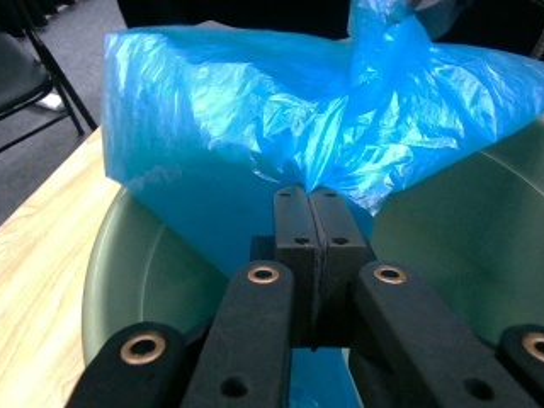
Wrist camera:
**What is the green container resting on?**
A light wooden table

**Depth of the spot at pixel (340,276) from the viewer? Report lengths in cm. Spell it out.**
eight centimetres

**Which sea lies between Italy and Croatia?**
The Adriatic Sea lies between Italy and Croatia.

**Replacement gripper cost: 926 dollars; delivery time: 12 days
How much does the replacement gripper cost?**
The replacement gripper costs 926 dollars.

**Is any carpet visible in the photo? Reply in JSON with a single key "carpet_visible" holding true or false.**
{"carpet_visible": true}

**Depth reading at the bin near (507,255)? Report lengths in cm. Spell it out.**
twenty centimetres

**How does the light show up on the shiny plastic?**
It makes bright, glossy highlights on the creases.

**How far apart are the bin near (507,255) and the bag near (310,128) in real space, point to point? Report lengths in cm. Spell it out.**
fifteen centimetres

